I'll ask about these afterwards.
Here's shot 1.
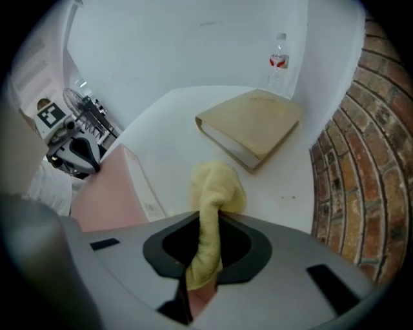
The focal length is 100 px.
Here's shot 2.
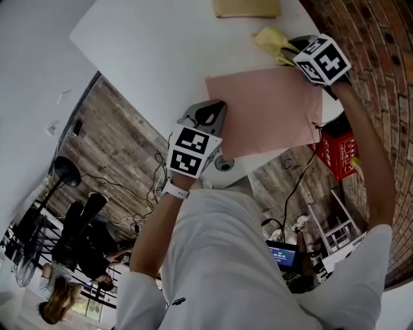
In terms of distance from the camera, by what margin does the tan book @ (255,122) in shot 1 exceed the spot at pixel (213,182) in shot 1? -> 5.2 centimeters.
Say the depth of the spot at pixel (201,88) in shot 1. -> Its depth is about 38.9 centimeters.
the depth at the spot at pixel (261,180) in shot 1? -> 14.4 centimeters or so.
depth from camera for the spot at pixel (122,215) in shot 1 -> Approximately 9.5 centimeters.
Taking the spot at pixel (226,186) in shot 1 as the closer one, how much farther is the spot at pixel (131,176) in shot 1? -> The spot at pixel (131,176) in shot 1 is 3.8 centimeters farther back.
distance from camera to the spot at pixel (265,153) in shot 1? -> About 11.5 centimeters from the camera.
